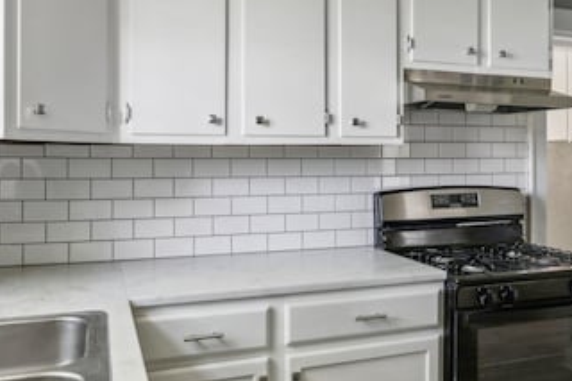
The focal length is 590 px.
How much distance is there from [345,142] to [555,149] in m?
2.79

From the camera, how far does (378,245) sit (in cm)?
268

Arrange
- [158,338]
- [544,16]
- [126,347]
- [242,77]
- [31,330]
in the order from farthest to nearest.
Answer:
1. [544,16]
2. [242,77]
3. [158,338]
4. [31,330]
5. [126,347]

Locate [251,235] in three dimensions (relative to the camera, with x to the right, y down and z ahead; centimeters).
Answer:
(-14, 19, 255)

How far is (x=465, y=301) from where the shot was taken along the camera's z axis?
6.81 ft

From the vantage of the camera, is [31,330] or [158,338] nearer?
[31,330]

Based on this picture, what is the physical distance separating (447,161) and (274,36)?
45.1 inches

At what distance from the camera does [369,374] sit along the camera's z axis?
2.07 metres

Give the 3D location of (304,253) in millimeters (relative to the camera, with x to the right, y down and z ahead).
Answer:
(86, 266, 2558)

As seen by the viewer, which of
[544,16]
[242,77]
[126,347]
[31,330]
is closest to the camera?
[126,347]

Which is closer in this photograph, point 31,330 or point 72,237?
point 31,330

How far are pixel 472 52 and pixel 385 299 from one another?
1.14 m

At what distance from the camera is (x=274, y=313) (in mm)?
1969

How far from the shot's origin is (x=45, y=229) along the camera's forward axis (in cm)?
232

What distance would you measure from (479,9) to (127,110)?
1.52m

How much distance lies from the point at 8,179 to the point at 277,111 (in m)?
1.03

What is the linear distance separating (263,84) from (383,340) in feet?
3.33

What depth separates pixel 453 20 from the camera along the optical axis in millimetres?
2418

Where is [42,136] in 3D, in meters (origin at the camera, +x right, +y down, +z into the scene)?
(-0.73, -0.16, 1.83)

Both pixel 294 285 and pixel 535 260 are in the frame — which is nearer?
pixel 294 285

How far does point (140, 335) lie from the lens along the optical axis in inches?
71.6

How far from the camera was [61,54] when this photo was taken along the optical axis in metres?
1.87

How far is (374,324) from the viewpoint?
2.06 metres
